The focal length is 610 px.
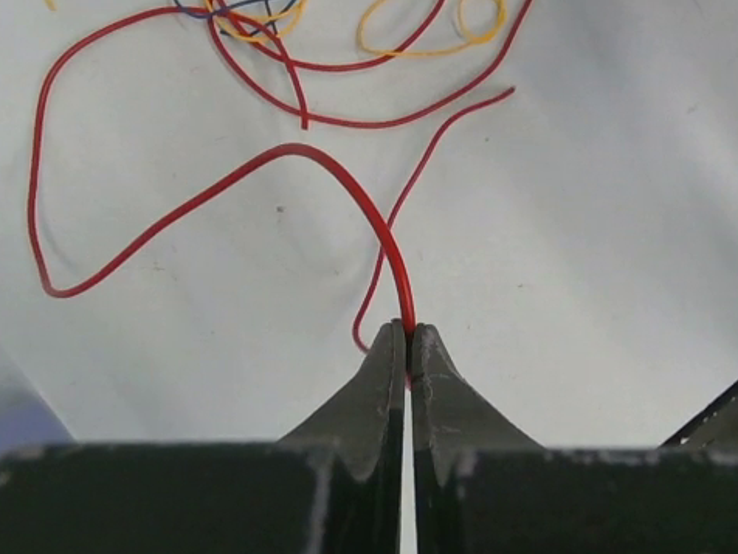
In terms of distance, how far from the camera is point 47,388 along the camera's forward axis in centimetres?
31.5

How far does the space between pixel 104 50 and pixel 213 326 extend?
15.3cm

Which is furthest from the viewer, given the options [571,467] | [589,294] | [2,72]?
[589,294]

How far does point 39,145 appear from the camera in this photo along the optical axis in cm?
31.4

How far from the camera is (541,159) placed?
0.355 meters

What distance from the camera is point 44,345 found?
315 millimetres

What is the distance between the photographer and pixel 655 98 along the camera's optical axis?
36.7 cm

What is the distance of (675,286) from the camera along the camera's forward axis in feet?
1.210

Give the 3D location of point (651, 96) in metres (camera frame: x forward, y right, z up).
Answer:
(0.367, 0.179, 0.114)

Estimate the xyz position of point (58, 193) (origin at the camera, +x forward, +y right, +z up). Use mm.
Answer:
(316, -156, 42)

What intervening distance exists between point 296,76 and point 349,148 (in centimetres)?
4.8

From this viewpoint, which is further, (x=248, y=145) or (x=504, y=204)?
(x=504, y=204)

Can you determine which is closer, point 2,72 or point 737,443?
point 2,72

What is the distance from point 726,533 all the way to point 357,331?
31.0 cm

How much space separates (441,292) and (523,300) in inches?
2.00

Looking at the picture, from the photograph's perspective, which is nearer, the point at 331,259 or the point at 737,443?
the point at 331,259

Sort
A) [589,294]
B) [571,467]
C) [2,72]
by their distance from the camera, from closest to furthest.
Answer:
[571,467] < [2,72] < [589,294]

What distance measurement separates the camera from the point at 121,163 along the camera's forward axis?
32.0 cm

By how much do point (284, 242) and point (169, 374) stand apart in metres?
0.091

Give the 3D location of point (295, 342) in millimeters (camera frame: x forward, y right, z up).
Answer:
(334, -39, -35)

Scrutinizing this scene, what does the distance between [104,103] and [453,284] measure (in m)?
0.209

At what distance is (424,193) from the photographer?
0.345 m

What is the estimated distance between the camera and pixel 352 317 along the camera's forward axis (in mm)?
338
